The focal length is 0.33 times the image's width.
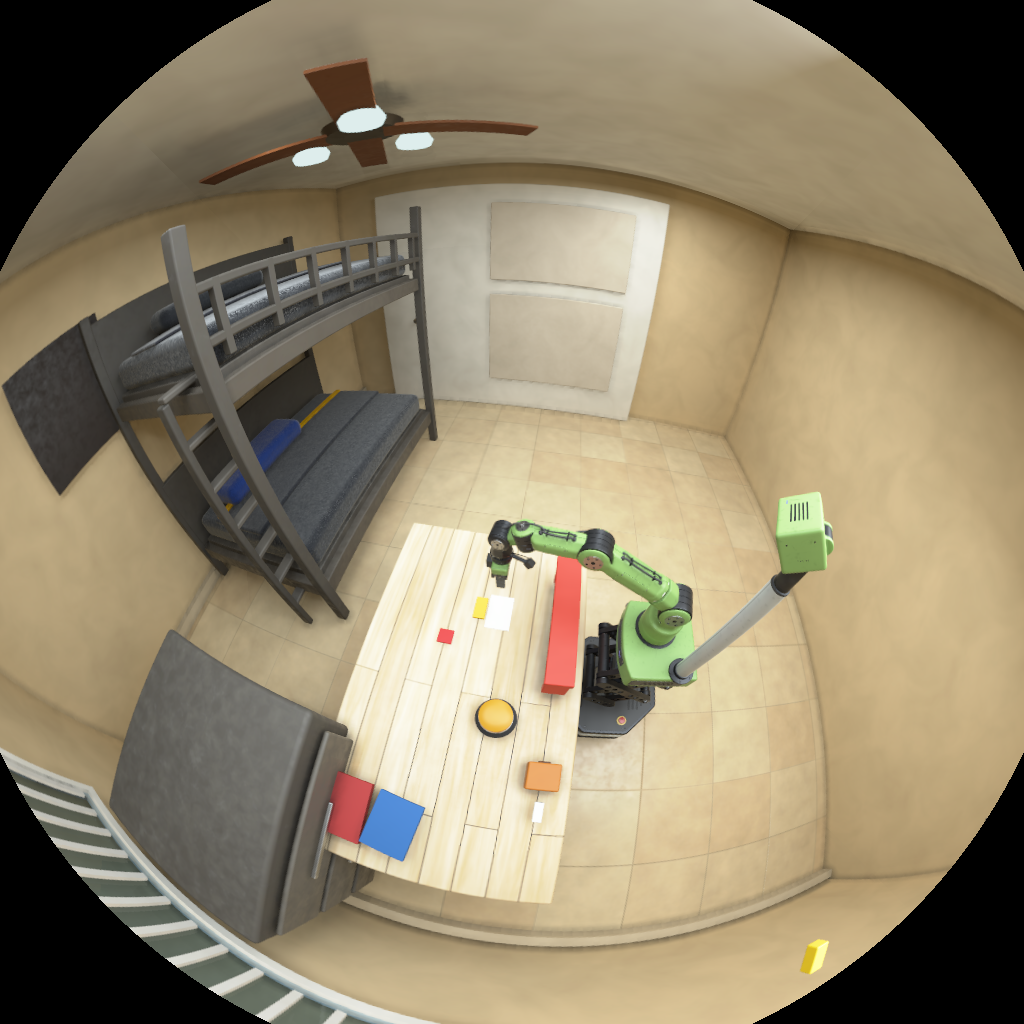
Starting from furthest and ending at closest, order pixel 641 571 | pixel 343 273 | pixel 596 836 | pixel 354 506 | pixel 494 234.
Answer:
pixel 494 234 → pixel 354 506 → pixel 343 273 → pixel 596 836 → pixel 641 571

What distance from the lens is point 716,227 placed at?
2006mm

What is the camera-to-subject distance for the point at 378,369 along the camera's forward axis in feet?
12.398

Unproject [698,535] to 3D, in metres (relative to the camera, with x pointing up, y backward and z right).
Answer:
(-0.193, -2.516, 1.535)

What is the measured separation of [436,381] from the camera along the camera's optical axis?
367.6 cm

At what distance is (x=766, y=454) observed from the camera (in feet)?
8.917

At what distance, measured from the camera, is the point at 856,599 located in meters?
1.369

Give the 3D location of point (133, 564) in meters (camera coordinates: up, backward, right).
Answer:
(-0.342, -1.204, -2.468)

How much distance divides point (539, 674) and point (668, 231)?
364.0 cm

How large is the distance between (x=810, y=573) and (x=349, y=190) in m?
5.585

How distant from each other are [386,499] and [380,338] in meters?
2.166

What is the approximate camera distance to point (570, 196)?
2.052m

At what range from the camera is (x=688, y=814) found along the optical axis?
1132 millimetres

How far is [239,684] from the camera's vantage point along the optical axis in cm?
69.3

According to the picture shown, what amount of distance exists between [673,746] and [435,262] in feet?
14.047

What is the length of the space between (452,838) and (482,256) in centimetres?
389.6

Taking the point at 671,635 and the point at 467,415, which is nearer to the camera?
the point at 671,635

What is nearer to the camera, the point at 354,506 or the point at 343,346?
the point at 354,506

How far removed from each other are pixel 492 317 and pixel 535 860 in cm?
382.6

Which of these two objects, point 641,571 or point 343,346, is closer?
point 641,571

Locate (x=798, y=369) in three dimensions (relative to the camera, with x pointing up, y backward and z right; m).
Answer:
(1.290, -2.122, 2.594)

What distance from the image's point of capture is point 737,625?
635 millimetres

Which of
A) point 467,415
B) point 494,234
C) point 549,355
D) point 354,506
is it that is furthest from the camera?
point 467,415
